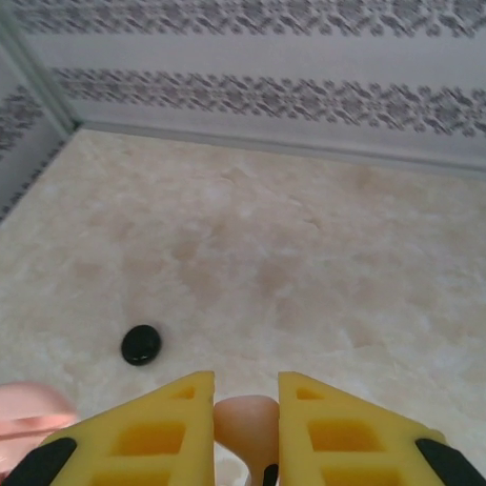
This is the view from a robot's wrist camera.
[request] Q: lateral offset of the blurred pink case at (x=4, y=424) from the end effector's fingertips. I need it in mm. Digits only. Use signs: + is right.
[reply] -93
[request] With 140 millimetres more along my pointing direction, would I still be short of the black disc at (x=141, y=345)?
[reply] yes
[request] How far is it from the fingertips to the pale pink earbud at (x=247, y=424), in mm? Digits only.
[reply] 7
